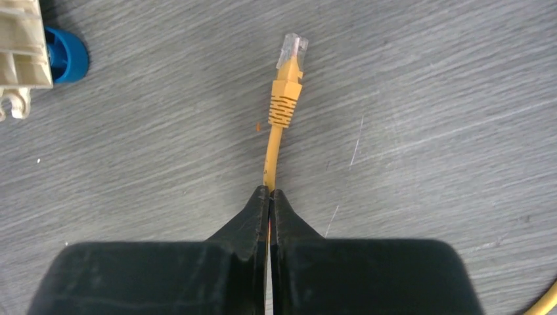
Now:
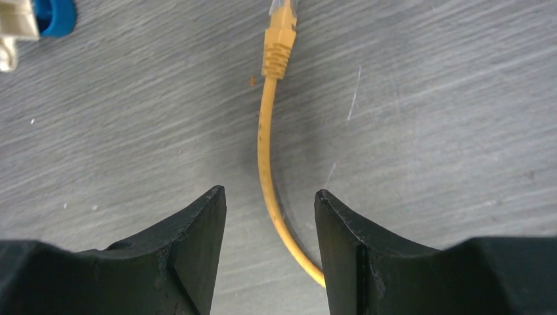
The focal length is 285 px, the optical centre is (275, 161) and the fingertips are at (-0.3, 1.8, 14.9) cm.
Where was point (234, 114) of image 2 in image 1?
[240, 158]
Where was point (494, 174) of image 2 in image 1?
[492, 218]
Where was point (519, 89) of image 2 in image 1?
[513, 139]
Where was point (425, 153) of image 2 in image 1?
[426, 197]
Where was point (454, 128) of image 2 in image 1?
[452, 173]
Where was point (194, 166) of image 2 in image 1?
[200, 206]
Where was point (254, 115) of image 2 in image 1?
[260, 159]
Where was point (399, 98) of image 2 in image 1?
[400, 145]
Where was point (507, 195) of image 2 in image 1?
[505, 237]
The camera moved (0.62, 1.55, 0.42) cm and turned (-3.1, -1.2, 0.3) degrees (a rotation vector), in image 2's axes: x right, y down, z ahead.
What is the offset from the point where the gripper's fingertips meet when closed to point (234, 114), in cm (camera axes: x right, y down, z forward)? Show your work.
Same point in image 1: (240, 158)
Lens distortion: small
Corrected for the turn = (240, 158) rotated by (3.1, 1.2, -0.3) degrees = (246, 143)
Disparity in y = 143 − 114 = 29 px
Pixels from centre = 143 − 161 = -18 px
Depth = (focal length × move down − pixels from centre × move ahead) ÷ disparity = (285 × 1.55 − (-18) × 0.42) ÷ 29 = (441.75 − (-7.56)) ÷ 29 = 449.31 ÷ 29 = 15.5 cm
Right of the camera = (x − centre x) × depth ÷ focal length = (234 − 275) × 15.5 ÷ 285 = -2.2 cm
Down from the camera = (y − centre y) × depth ÷ focal length = (114 − 161) × 15.5 ÷ 285 = -2.6 cm
Offset = (right, down, depth) − fingertips = (-2.2, -2.6, 15.5) − (-0.3, 1.8, 14.9) = (-1.9, -4.4, 0.6) cm
Between the fingers? no
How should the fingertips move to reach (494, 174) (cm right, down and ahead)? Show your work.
Same point in image 1: (492, 218)
Lens distortion: small
Corrected for the turn = (492, 218) rotated by (3.1, 1.2, -0.3) degrees = (500, 202)
Disparity in y = 202 − 174 = 28 px
Pixels from centre = 202 − 161 = 41 px
Depth = (focal length × move down − pixels from centre × move ahead) ÷ disparity = (285 × 1.55 − 41 × 0.42) ÷ 28 = (441.75 − 17.22) ÷ 28 = 424.53 ÷ 28 = 15.2 cm
Right of the camera ≈ 11.9 cm
Down from the camera ≈ 0.7 cm
Offset = (right, down, depth) − fingertips = (11.9, 0.7, 15.2) − (-0.3, 1.8, 14.9) = (12.2, -1.1, 0.3) cm
Between the fingers? no
